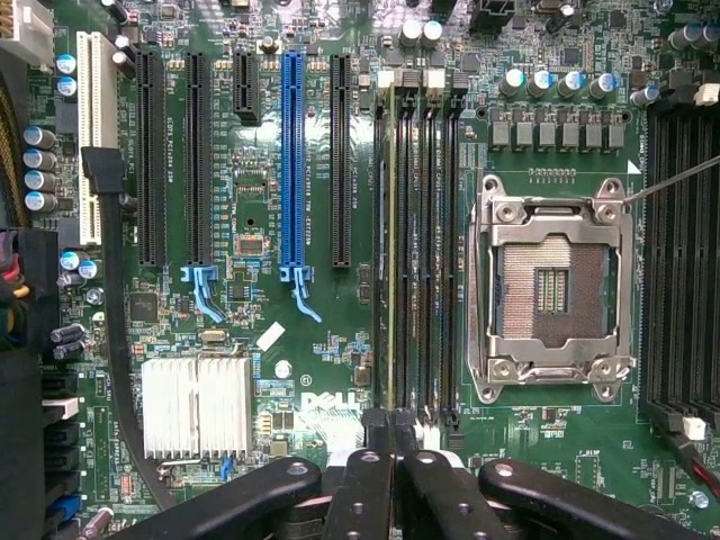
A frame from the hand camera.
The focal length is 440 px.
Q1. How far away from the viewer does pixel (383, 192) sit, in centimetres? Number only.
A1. 19.3

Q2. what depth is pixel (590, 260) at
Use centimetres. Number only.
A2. 19.9

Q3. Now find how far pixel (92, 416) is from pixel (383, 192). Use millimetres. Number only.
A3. 164

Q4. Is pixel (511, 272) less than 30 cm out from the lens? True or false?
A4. True.

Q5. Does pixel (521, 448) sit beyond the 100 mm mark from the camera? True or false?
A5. True.

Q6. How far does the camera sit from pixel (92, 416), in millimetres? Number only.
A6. 197

